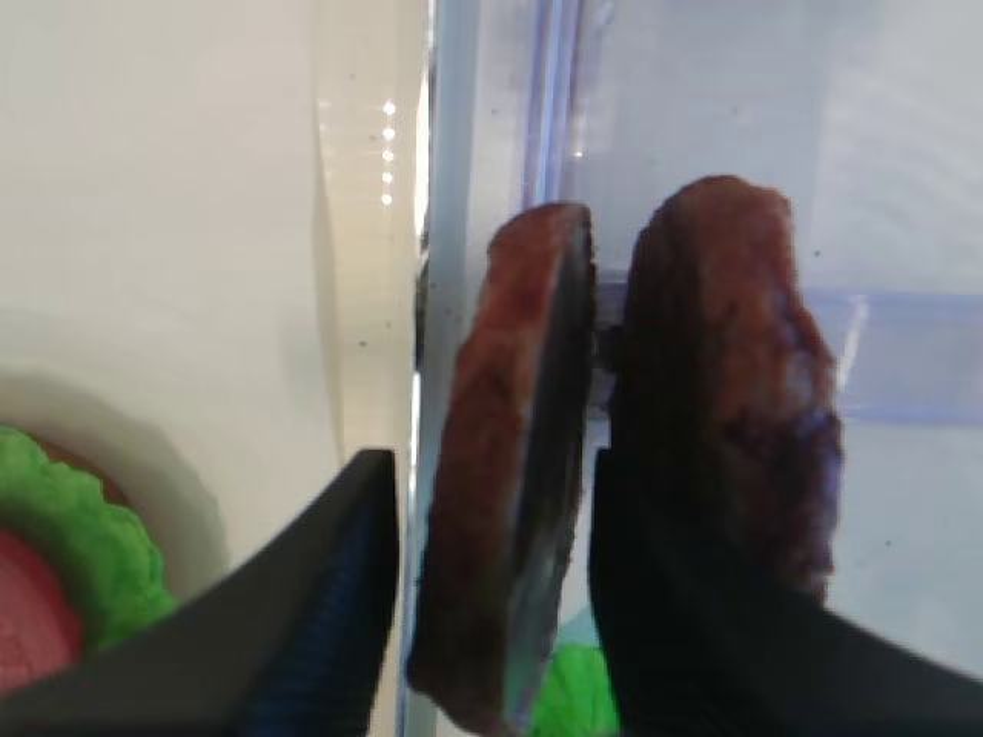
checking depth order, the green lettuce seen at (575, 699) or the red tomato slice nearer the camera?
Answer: the red tomato slice
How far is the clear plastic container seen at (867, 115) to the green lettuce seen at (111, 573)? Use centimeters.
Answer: approx. 20.5 centimetres
